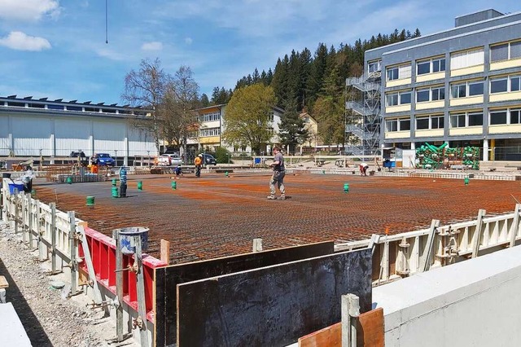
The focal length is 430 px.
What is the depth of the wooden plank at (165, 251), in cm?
422.3
